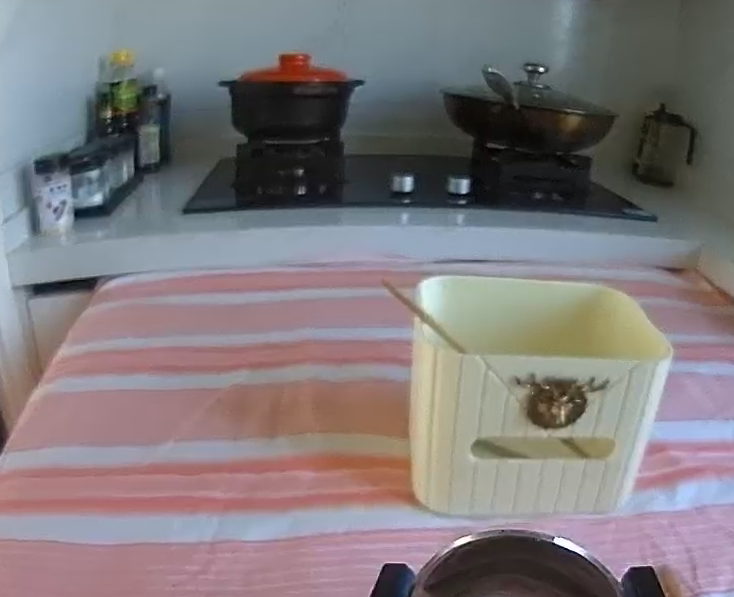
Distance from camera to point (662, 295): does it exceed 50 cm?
yes
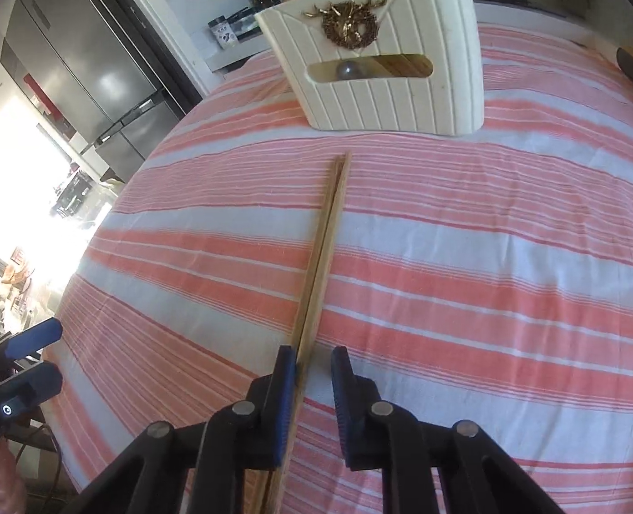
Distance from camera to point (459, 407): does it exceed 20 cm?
no
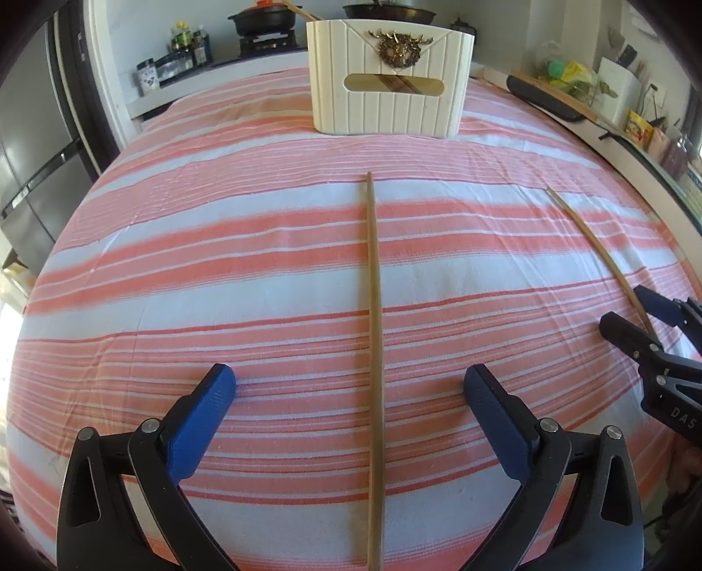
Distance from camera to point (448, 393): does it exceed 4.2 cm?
yes
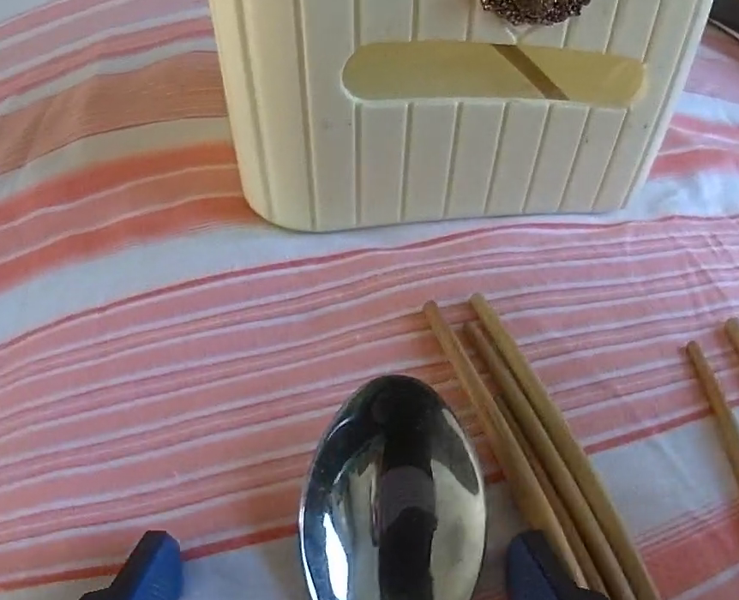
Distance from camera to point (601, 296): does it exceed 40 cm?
no
